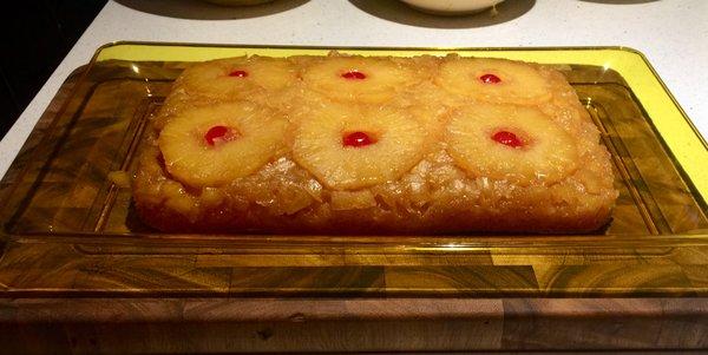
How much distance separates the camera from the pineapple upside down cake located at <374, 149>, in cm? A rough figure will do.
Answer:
Approximately 61 cm.
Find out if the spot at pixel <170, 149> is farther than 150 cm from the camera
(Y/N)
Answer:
N.
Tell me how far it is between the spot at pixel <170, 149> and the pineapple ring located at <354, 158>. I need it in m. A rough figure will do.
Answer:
Approximately 0.12 m.
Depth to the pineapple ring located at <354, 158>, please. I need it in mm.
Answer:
Approximately 601 mm.
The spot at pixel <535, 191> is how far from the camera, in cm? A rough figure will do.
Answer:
Approximately 60 cm.
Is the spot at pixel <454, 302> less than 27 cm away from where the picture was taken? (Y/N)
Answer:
N.
